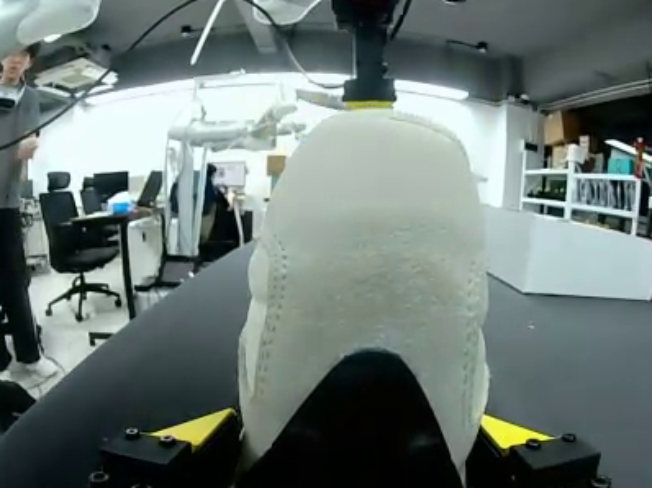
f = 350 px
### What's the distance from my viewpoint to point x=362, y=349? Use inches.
2.5 in.

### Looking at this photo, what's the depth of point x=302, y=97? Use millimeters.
1494 mm.

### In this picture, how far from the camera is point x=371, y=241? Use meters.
0.067 m.

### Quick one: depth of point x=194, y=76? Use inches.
170.8 in.

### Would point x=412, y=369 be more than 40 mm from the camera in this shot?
Yes.

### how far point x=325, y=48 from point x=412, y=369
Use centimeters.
507.6 cm.

